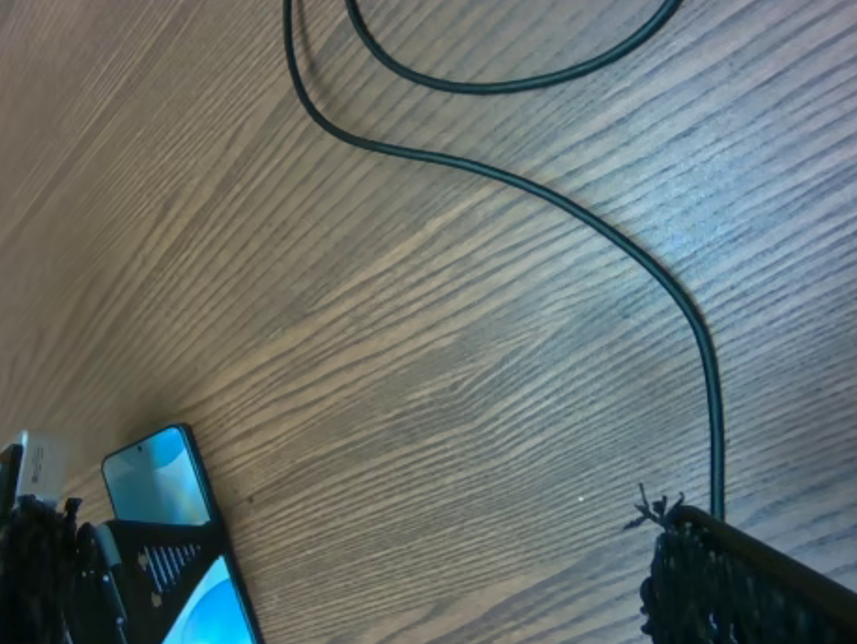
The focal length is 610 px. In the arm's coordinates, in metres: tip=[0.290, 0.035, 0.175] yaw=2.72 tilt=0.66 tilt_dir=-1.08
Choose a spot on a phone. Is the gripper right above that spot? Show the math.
Phone: pixel (152, 474)
Going straight down, the gripper lands at: (602, 382)
Offset right in the image ~ -0.275 m
Offset up in the image ~ -0.084 m
Image right, in the arm's axes = (cos(yaw), sin(yaw)) = (cos(2.72), sin(2.72)) = (-0.912, 0.409)
Image up, in the arm's axes = (-sin(yaw), cos(yaw)) = (-0.409, -0.912)
Move = offset right * image right + offset up * image up = -0.275 * (-0.912, 0.409) + (-0.084) * (-0.409, -0.912) = (0.285, -0.036) m
New position = tip + move = (0.290, 0.035) + (0.285, -0.036) = (0.575, -0.001) m
Distance to move = sqrt(0.285**2 + (-0.036)**2) = 0.287 m
Lined up (within 0.02 m)? 0.287 >= 0.02, so no
